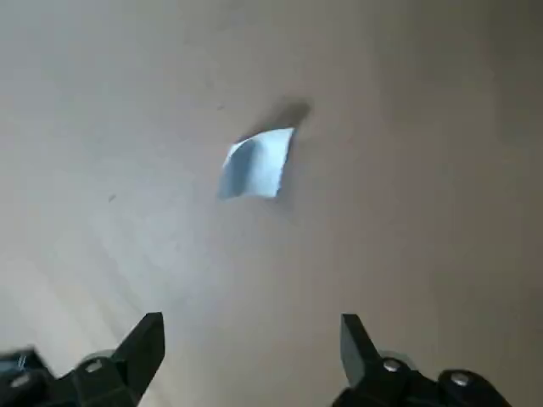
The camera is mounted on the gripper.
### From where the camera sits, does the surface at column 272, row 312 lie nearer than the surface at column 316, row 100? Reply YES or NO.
NO

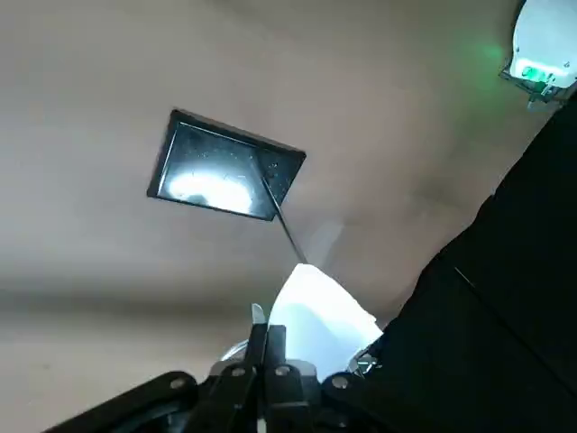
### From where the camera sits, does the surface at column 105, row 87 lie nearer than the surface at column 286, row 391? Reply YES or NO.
NO

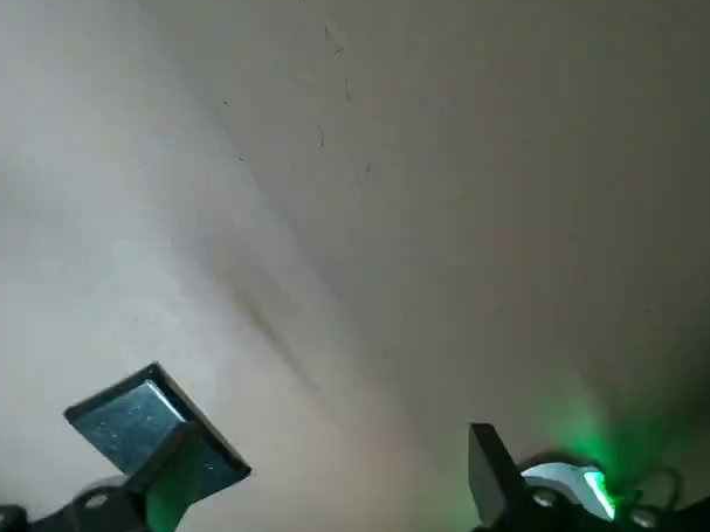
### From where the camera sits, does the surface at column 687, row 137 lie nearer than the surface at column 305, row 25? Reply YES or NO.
NO

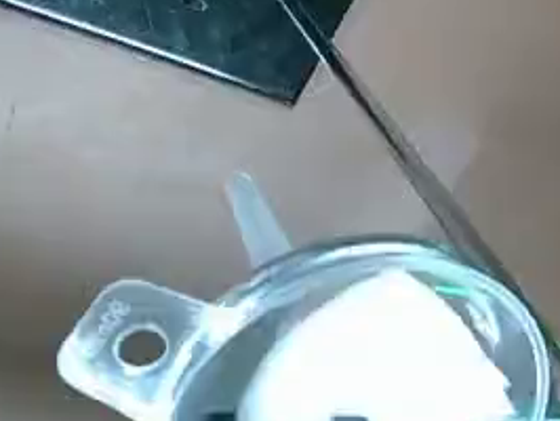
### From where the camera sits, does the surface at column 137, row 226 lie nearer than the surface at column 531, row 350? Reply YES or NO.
NO

